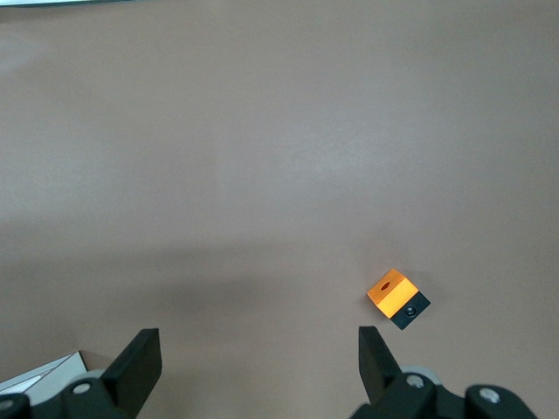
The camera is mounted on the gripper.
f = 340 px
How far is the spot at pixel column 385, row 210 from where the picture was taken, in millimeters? 646 mm
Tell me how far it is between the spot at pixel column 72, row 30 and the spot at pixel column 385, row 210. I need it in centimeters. 68.2 cm
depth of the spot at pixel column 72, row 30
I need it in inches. 24.8 in
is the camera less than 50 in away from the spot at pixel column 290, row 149 yes
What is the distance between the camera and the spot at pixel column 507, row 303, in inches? 25.8 in
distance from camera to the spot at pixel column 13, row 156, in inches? 25.5 in
